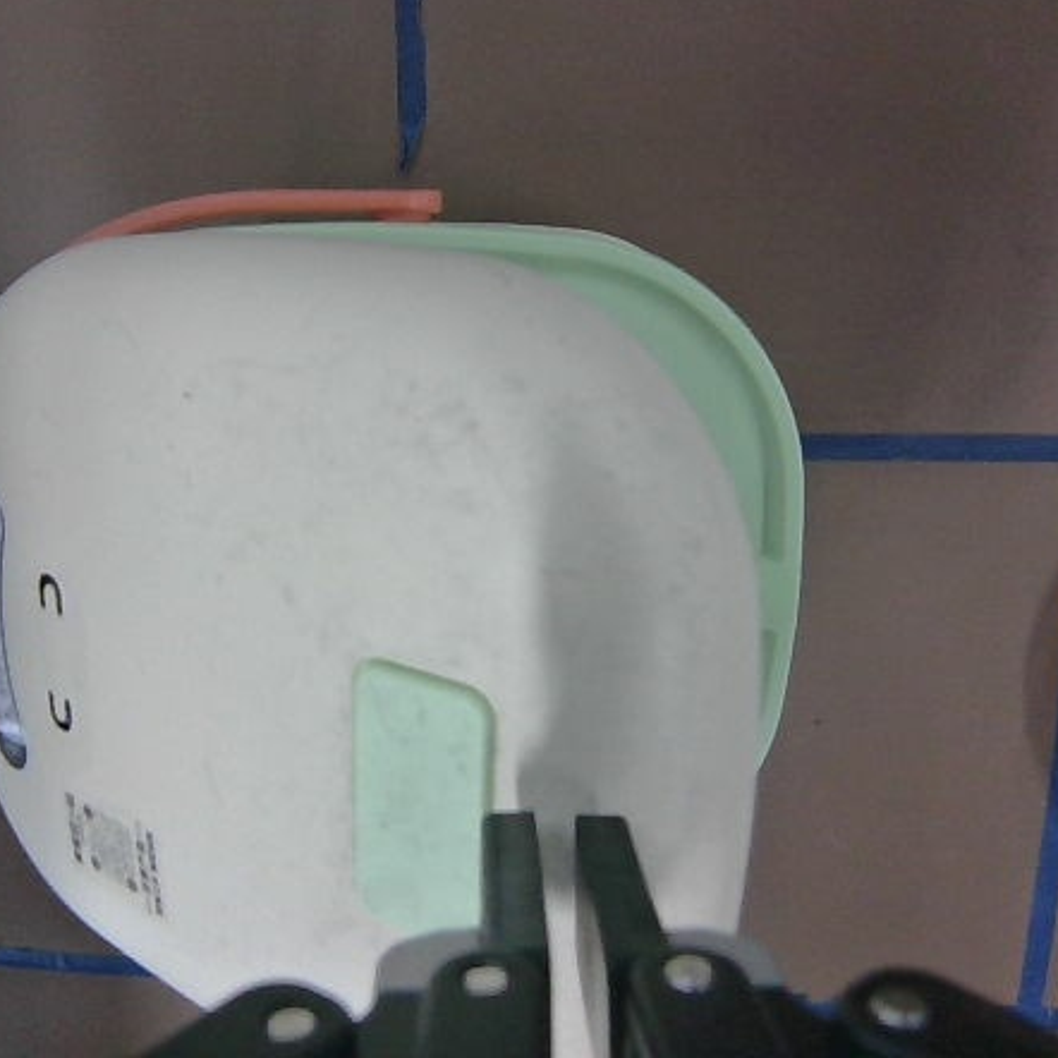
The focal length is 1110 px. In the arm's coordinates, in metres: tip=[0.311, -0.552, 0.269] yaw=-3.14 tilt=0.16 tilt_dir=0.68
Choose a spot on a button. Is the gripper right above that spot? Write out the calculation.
Button: pixel (422, 783)
Going straight down, the gripper lands at: (562, 820)
Gap right in the picture ~ -0.025 m
Gap up in the picture ~ -0.001 m
Picture right, in the arm's axes = (cos(yaw), sin(yaw)) = (cos(-3.14), sin(-3.14)) = (-1.000, -0.002)
Picture up, in the arm's axes = (-sin(yaw), cos(yaw)) = (0.002, -1.000)
Move = gap right * picture right + gap up * picture up = -0.025 * (-1.000, -0.002) + (-0.001) * (0.002, -1.000) = (0.025, 0.001) m
Target = tip + move = (0.311, -0.552) + (0.025, 0.001) = (0.336, -0.551) m
Distance to move = sqrt(0.025**2 + 0.001**2) = 0.025 m
Lined up (within 0.02 m)? 0.025 >= 0.02, so no
